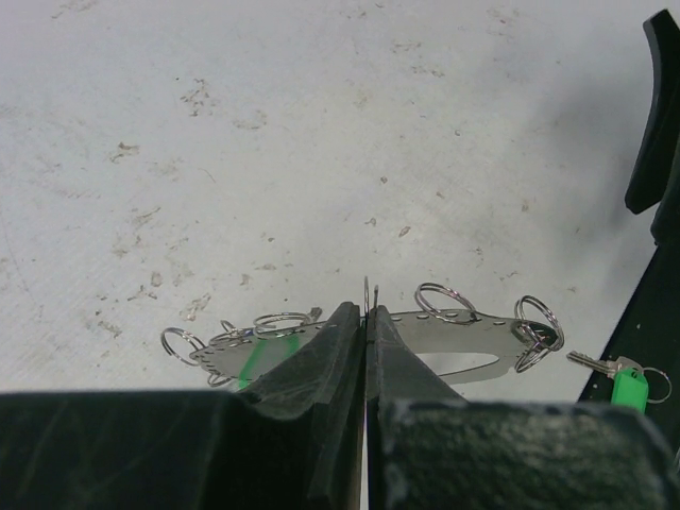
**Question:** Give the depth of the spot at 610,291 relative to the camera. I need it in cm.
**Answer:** I'd estimate 31.0 centimeters.

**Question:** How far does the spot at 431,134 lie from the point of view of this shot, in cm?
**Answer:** 36.3 centimeters, roughly.

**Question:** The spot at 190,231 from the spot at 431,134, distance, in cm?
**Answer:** Roughly 19.6 centimeters in a straight line.

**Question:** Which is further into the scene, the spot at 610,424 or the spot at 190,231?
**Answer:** The spot at 190,231, I'd say.

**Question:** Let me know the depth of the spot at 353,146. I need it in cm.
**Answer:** The camera is 35.5 centimeters from the spot at 353,146.

